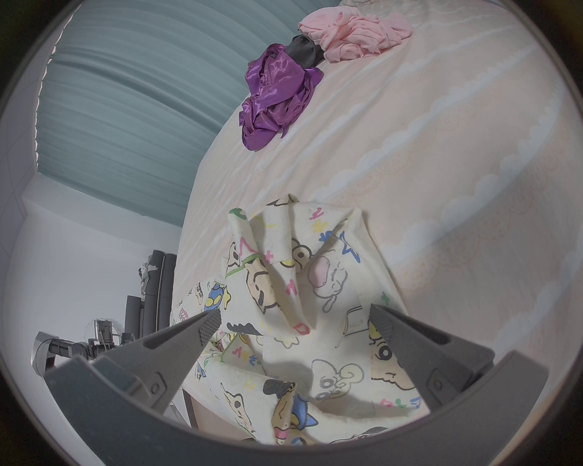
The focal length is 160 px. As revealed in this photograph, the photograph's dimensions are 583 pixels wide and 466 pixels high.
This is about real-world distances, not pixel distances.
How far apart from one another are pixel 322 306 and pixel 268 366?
88 millimetres

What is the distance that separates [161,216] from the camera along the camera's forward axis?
1.82 meters

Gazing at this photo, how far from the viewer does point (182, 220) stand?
78.93 inches

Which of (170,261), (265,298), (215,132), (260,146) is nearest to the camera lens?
(265,298)

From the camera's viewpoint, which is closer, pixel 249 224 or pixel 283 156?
pixel 249 224

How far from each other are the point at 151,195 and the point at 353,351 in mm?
2376

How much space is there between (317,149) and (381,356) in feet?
0.65

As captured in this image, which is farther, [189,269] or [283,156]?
[189,269]

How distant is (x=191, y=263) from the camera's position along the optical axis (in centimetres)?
40.8

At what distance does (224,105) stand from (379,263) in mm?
1613

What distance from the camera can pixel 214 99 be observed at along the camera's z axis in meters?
0.99

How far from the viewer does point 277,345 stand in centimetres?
12.5

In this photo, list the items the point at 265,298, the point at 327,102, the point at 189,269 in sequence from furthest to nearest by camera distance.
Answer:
the point at 189,269, the point at 327,102, the point at 265,298

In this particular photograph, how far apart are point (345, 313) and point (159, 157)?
6.567ft

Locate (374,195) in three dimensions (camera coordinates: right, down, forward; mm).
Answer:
(62, -29, 107)

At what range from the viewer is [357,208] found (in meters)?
0.11

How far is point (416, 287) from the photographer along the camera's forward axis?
0.07 metres

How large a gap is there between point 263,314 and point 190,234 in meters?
0.56

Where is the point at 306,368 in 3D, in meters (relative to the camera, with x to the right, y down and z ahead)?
(0.012, 0.107, 0.101)

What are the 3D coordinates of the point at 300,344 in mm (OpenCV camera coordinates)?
(7, 91, 112)

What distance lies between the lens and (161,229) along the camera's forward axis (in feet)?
5.94

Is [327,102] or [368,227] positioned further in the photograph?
[327,102]

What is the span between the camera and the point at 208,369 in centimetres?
12.0
